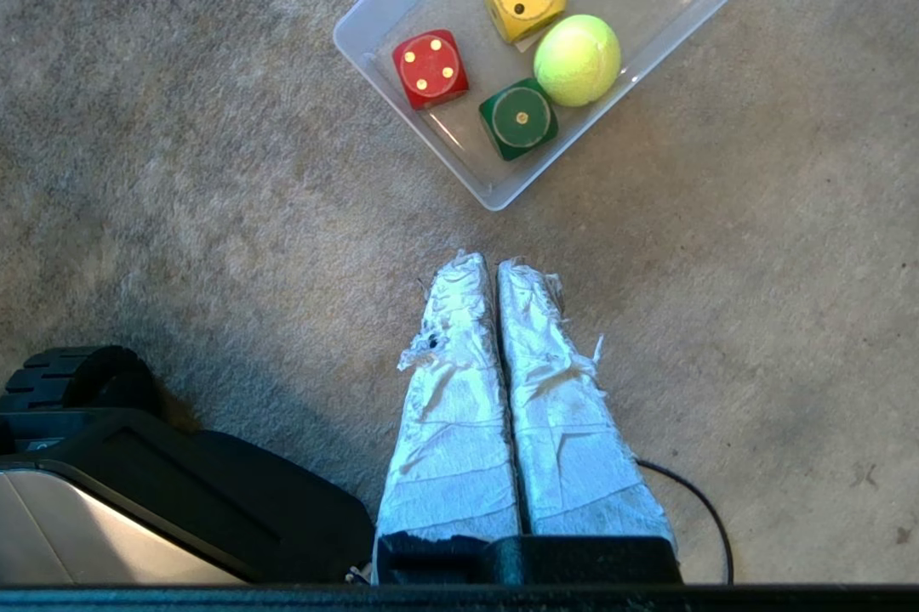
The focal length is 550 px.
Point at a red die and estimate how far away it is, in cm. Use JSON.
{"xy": [430, 67], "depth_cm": 41.5}
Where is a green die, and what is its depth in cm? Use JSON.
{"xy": [519, 119], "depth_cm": 42.1}
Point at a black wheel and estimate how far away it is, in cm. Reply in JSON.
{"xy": [82, 377], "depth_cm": 43.8}
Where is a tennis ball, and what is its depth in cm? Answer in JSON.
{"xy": [578, 59], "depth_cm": 40.2}
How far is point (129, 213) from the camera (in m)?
0.499
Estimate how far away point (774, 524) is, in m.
0.562
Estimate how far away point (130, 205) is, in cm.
49.7
